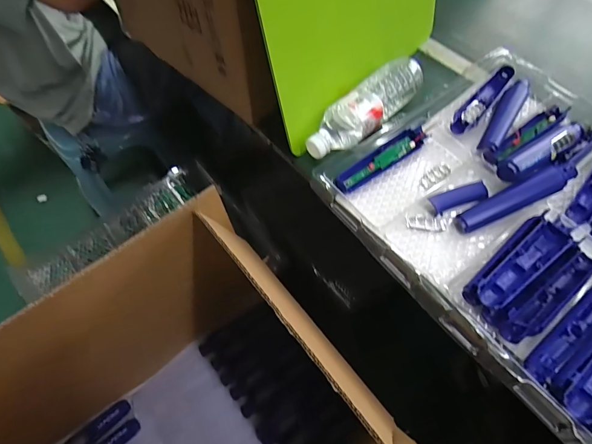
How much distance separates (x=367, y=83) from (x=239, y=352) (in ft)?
1.908

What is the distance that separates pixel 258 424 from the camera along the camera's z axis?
729 millimetres

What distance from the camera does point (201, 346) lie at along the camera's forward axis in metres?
0.815

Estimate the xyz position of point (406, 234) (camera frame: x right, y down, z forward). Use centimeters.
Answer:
(15.0, 1.7, 49.4)

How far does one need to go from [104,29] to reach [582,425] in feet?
3.834

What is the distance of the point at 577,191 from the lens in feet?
1.686

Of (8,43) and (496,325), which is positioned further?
(8,43)

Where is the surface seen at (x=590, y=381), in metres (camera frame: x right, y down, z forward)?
(0.311, 0.168, 0.384)

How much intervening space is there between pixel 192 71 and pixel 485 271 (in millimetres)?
534

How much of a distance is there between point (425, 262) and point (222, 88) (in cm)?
40.1

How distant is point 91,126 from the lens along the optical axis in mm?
1000

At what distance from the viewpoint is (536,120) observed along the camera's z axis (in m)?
0.565

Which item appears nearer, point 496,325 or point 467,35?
point 496,325

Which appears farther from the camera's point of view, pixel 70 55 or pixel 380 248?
pixel 70 55

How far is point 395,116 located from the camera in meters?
0.576

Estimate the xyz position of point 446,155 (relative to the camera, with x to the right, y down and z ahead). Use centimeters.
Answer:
(23.2, -10.2, 55.9)

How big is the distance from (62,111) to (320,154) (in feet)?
2.363

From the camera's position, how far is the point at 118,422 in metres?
0.739

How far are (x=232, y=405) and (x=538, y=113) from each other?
780 mm

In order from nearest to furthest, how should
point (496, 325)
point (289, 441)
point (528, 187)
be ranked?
point (496, 325) < point (528, 187) < point (289, 441)

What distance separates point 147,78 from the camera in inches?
39.28

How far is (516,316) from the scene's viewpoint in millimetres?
416

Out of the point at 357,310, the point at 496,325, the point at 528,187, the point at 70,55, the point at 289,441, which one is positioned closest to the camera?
the point at 496,325
